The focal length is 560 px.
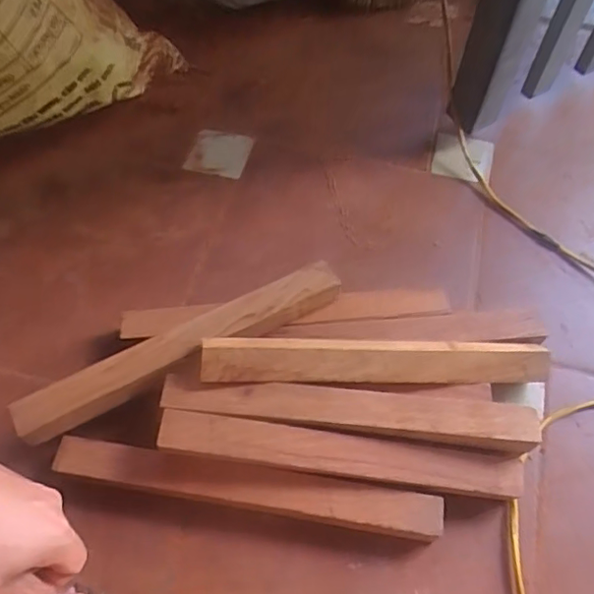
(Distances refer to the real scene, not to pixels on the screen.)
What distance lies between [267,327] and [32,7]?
1.357ft

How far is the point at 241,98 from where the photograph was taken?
79.9 cm

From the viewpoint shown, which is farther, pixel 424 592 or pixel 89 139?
pixel 89 139

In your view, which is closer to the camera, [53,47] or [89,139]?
[53,47]

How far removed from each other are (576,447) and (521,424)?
0.10 metres

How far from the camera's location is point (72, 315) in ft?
1.95

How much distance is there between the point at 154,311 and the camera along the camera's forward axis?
56.7 centimetres

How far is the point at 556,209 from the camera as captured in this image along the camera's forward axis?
69.1cm

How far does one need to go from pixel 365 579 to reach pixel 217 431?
17.6 centimetres

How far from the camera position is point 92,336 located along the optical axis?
22.82 inches

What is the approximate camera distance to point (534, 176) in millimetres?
720

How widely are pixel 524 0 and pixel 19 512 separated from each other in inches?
24.81

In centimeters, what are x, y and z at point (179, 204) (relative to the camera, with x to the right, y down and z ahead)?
(-14.2, -11.3, 67.8)

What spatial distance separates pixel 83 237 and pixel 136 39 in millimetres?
290

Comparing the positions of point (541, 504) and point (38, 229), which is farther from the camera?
point (38, 229)

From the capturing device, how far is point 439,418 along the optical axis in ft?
1.57

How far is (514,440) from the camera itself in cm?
47.8

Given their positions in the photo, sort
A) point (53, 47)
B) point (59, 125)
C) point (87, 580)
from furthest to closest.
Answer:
point (59, 125) > point (53, 47) > point (87, 580)

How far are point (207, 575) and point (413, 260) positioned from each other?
0.40m

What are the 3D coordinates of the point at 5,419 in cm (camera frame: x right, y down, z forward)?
(-28.9, 12.1, 55.5)

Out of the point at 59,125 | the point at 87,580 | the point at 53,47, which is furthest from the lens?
the point at 59,125

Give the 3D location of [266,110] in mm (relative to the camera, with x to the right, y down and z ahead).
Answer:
(-42, -254, 763)

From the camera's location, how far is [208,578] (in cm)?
46.6
